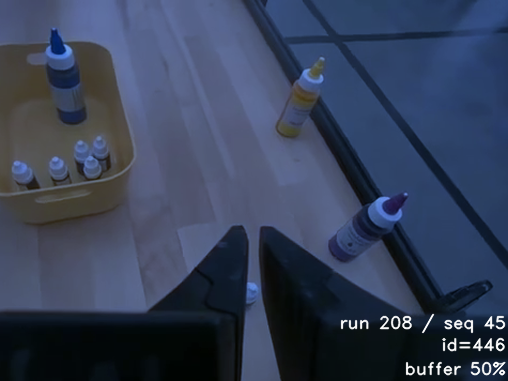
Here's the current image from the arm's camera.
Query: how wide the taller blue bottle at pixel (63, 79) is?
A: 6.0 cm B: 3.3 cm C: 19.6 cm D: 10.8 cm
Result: B: 3.3 cm
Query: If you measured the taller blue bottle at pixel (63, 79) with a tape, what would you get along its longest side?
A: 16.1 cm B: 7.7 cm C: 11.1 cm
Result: C: 11.1 cm
